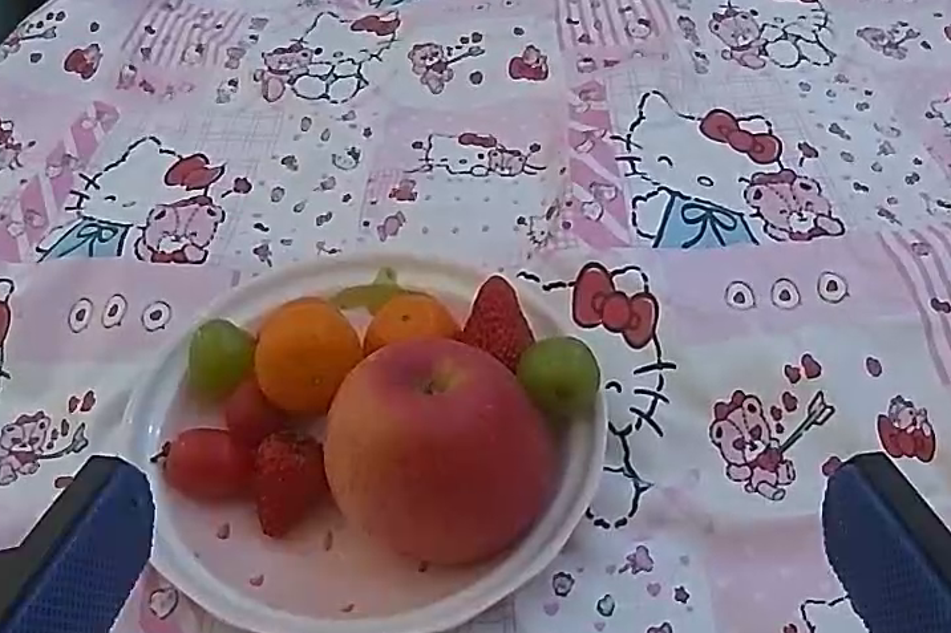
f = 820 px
Query: For someone facing the lens head-on, which arm, left or right, could reach the white plate at (323, 584) without crossing their body?
Result: right
Query: If the white plate at (323, 584) is the target, which direction of camera turn would correct the aim, right or left?
Result: left
